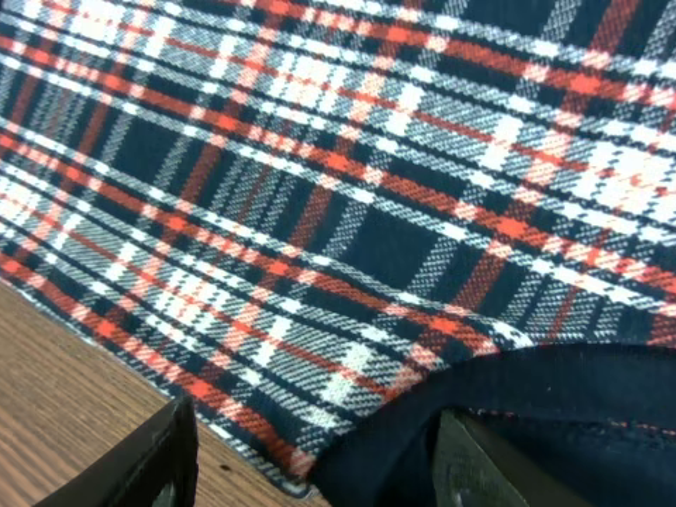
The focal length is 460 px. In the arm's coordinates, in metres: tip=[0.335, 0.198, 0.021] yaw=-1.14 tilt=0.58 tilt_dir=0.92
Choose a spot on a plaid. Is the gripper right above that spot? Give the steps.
Plaid: at (323, 196)
Where the gripper would land: (351, 394)
Gap right in the image ≈ -0.011 m
Gap up in the image ≈ 0.053 m
Image right, in the arm's axes = (cos(yaw), sin(yaw)) = (cos(-1.14), sin(-1.14)) = (0.418, -0.909)
Image up, in the arm's axes = (-sin(yaw), cos(yaw)) = (0.909, 0.418)
Move = gap right * image right + gap up * image up = -0.011 * (0.418, -0.909) + 0.053 * (0.909, 0.418) = (0.044, 0.032) m
Target = tip + move = (0.335, 0.198) + (0.044, 0.032) = (0.379, 0.230) m
Distance to move = sqrt(0.044^2 + 0.032^2) = 0.054 m
Lined up (within 0.02 m)? 0.054 >= 0.02, so no
